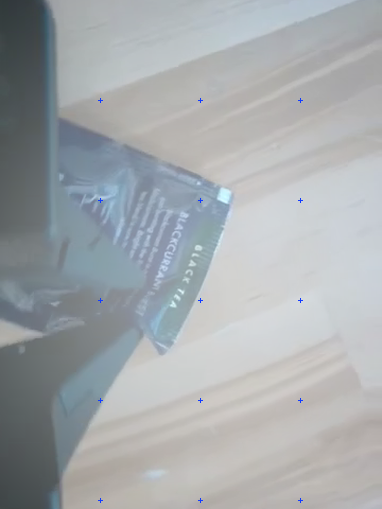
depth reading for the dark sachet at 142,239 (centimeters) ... 9.6
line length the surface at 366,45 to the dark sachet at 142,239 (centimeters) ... 8.6
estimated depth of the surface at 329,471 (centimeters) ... 9.4
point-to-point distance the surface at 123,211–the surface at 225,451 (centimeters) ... 7.4
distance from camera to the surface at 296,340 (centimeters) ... 9.7
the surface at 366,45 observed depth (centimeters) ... 10.3
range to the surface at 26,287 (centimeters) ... 9.4
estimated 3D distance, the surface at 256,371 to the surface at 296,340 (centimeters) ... 1.5
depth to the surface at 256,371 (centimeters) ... 9.6
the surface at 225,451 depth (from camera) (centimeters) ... 9.5
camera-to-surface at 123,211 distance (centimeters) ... 9.6
